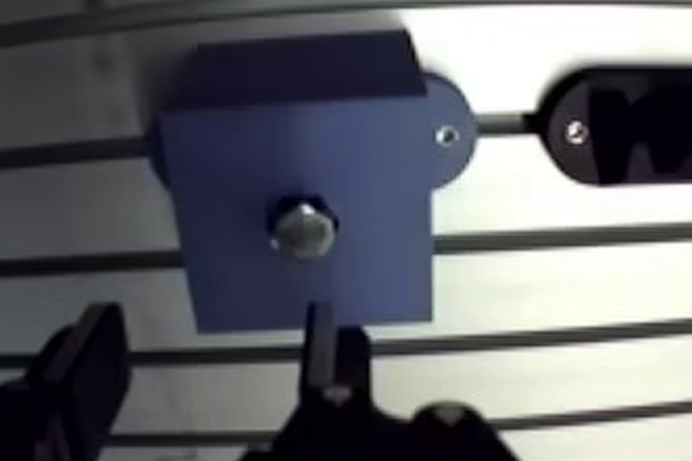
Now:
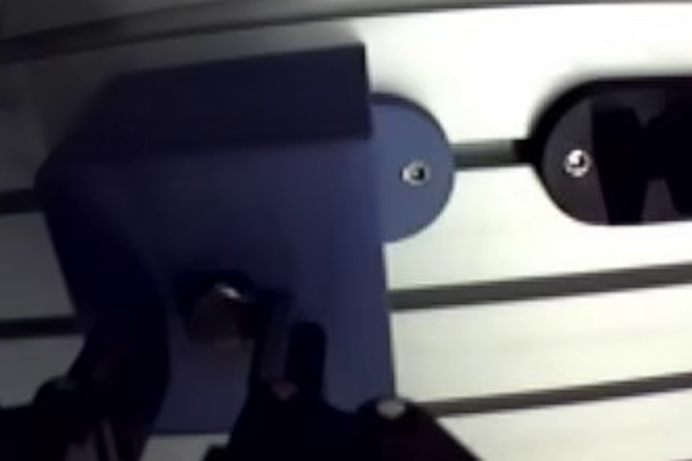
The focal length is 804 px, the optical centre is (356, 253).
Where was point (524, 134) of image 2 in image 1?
[533, 109]
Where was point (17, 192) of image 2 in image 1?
[112, 141]
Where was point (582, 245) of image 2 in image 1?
[578, 202]
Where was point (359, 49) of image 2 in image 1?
[404, 33]
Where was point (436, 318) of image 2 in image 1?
[458, 261]
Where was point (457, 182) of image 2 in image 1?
[478, 146]
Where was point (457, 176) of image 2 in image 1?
[478, 141]
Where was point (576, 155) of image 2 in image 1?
[575, 126]
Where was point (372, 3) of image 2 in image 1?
out of view
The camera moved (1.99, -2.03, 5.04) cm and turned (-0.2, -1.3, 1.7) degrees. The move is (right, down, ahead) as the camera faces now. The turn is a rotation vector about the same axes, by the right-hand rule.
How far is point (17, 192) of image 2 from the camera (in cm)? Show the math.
In image 1: (112, 141)
Lens distortion: too large to triangulate
Depth ≈ 24.9 cm
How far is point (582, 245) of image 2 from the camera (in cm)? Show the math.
In image 1: (578, 202)
Lens distortion: too large to triangulate
Depth ≈ 25.4 cm
